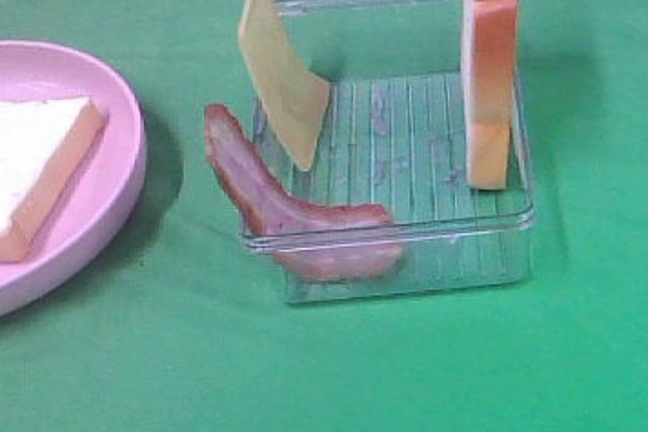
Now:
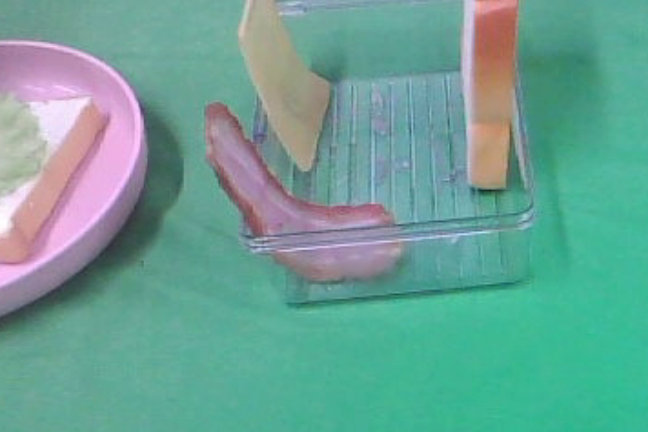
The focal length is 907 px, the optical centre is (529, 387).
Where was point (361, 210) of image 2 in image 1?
[360, 210]
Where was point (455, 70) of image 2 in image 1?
[455, 70]
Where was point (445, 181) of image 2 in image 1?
[444, 181]
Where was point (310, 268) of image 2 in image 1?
[309, 269]
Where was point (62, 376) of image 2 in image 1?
[61, 376]
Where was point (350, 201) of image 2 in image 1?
[349, 201]
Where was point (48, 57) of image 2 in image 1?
[47, 57]
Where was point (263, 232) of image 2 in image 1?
[262, 232]
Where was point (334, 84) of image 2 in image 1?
[333, 85]
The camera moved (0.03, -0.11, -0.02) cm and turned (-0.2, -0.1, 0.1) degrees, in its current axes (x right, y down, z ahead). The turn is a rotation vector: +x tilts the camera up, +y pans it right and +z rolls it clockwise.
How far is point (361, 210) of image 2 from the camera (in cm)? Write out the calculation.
Same point in image 1: (360, 210)
Lens distortion: small
Without the rotation = (360, 210) rotated by (0.2, 0.1, -0.1) degrees = (361, 207)
Shift in y = 207 - 210 = -3 px, too small to triangulate
Estimated depth ≈ 45.5 cm
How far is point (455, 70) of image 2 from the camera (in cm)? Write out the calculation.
Same point in image 1: (455, 70)
Lens distortion: small
Without the rotation = (455, 70) rotated by (0.2, 0.1, -0.1) degrees = (456, 67)
Shift in y = 67 - 70 = -3 px, too small to triangulate
Estimated depth ≈ 54.1 cm
